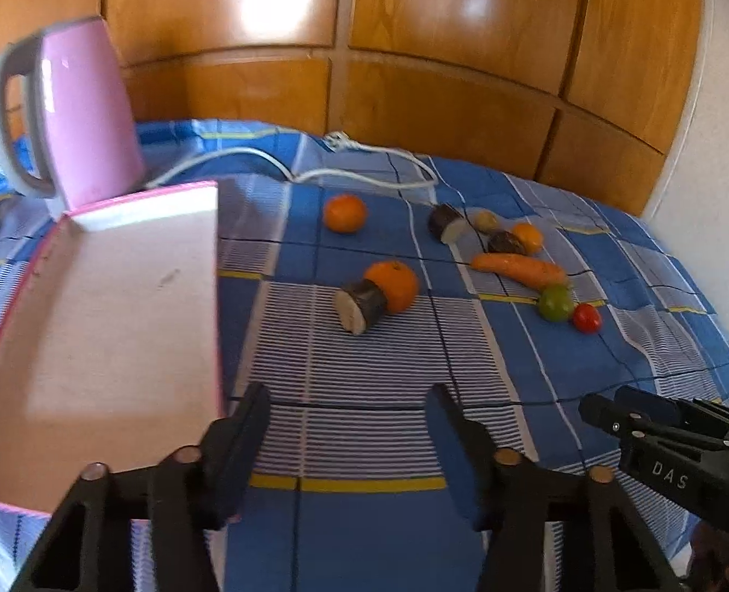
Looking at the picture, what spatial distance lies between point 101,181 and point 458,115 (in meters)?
0.504

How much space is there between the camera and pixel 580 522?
2.11 inches

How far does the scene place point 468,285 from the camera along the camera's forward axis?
285 mm

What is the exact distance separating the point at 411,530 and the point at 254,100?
528mm

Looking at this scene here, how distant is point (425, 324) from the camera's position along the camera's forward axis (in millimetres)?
242

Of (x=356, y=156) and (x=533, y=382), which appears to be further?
(x=356, y=156)

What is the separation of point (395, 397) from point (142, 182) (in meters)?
0.377

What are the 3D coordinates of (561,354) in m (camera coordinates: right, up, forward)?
(0.161, -0.046, 0.236)

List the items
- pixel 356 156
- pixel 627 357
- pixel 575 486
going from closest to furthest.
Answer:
pixel 575 486, pixel 627 357, pixel 356 156

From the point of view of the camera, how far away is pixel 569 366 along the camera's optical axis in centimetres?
22.7

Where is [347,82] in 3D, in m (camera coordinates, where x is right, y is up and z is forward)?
(-0.021, 0.314, 0.421)

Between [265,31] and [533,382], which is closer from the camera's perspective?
[533,382]

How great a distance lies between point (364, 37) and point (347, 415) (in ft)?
1.551

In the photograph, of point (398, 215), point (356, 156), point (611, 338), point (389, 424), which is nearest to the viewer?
point (389, 424)

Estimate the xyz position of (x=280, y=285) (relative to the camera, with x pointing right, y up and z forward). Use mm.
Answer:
(-63, 8, 246)

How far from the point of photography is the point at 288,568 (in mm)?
111

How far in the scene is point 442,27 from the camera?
359 mm

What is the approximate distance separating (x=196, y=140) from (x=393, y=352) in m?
0.436

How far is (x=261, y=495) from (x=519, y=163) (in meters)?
0.612

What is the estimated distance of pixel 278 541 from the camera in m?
0.120

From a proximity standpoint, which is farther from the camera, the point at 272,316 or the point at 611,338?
the point at 611,338

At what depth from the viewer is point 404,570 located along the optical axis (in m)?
0.117

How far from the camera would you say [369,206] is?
0.340m
